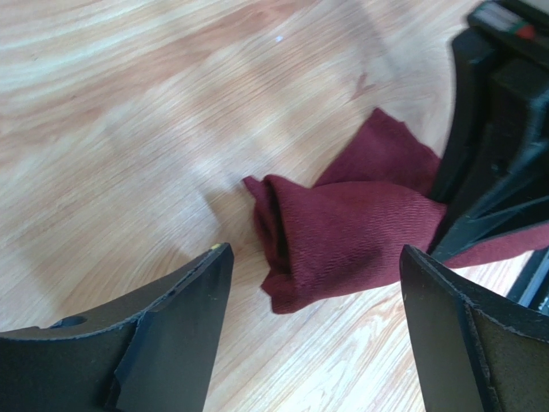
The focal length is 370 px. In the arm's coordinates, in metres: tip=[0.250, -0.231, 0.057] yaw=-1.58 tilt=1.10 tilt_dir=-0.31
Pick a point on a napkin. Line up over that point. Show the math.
Napkin: at (349, 232)
Going straight down, the gripper lands at: (294, 257)
Gap right in the image ≈ 0.026 m
Gap up in the image ≈ 0.011 m
Image right, in the arm's axes = (cos(yaw), sin(yaw)) = (cos(-1.58), sin(-1.58)) = (-0.009, -1.000)
Image up, in the arm's axes = (-sin(yaw), cos(yaw)) = (1.000, -0.009)
Move = gap right × image right + gap up × image up = 0.026 × (-0.009, -1.000) + 0.011 × (1.000, -0.009) = (0.011, -0.026) m
Target = tip + move = (0.250, -0.231) + (0.011, -0.026) = (0.261, -0.257) m
Distance to move = √(0.011² + (-0.026)²) = 0.028 m
Lined up to begin with (within 0.02 m)? 0.028 ≥ 0.02, so no
